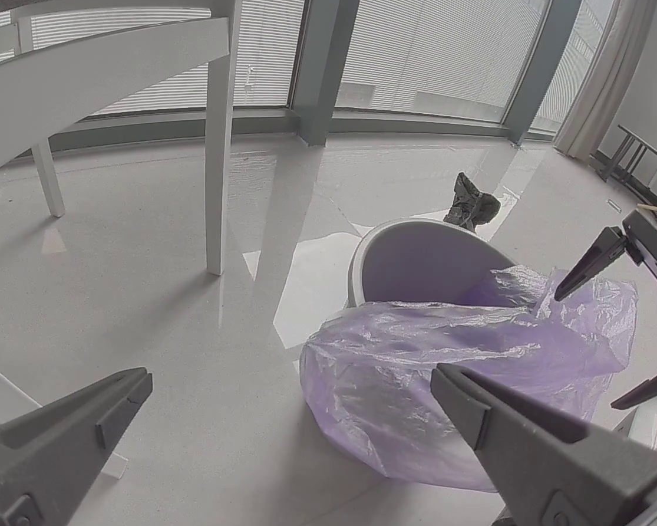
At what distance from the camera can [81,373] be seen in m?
0.32

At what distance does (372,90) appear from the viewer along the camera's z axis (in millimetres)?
1047

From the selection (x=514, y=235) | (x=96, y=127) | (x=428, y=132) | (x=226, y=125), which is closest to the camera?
(x=226, y=125)

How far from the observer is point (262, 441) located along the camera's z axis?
13.82 inches

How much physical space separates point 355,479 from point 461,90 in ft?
5.04

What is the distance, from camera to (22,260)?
377 millimetres

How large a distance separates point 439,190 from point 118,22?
103.1 cm

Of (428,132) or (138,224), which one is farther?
(428,132)

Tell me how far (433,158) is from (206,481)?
1149 mm

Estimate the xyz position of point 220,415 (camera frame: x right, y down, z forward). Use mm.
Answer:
(-131, 198, 356)

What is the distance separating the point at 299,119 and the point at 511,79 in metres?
1.31

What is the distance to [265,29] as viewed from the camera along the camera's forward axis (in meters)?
0.71

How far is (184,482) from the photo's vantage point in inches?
11.37

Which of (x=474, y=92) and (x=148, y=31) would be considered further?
(x=474, y=92)

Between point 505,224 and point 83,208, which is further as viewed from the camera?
point 505,224

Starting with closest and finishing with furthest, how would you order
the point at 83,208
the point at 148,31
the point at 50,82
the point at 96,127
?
the point at 50,82 → the point at 148,31 → the point at 83,208 → the point at 96,127

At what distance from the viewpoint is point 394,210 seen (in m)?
0.78

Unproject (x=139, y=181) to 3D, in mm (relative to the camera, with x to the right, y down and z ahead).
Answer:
(-435, -180, 601)

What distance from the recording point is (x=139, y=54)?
128mm

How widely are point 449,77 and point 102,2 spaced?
4.528 feet

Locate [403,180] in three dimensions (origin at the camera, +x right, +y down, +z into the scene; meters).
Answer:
(0.235, -0.248, 0.907)

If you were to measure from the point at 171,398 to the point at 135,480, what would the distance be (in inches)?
4.41

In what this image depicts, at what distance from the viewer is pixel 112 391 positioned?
0.07 m
